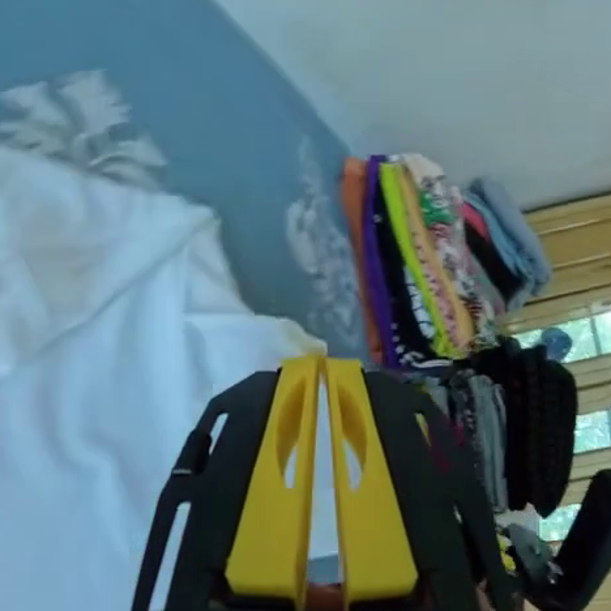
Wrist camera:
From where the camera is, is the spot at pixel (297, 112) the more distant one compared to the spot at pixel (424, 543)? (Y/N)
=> Y.
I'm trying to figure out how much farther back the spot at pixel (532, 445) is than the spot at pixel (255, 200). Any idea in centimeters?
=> Just about 38.1 cm.
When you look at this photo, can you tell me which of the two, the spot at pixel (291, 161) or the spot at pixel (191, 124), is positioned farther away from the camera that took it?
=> The spot at pixel (291, 161), it's more distant.
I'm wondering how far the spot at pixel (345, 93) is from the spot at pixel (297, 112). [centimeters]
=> About 20.0 cm apart.
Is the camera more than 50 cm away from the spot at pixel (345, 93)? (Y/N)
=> Y.
